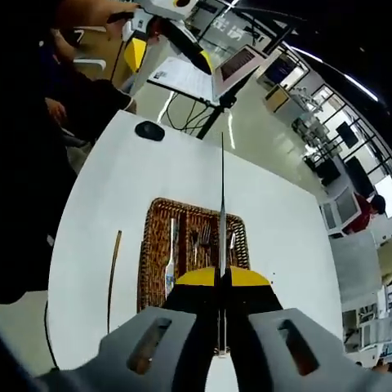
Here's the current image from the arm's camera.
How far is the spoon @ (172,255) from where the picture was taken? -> It's about 37.7cm away.
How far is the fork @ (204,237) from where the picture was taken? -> It's about 43.7cm away.
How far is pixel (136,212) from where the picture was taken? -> It's about 39.2cm away.
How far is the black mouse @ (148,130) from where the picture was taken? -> It's about 50.4cm away.
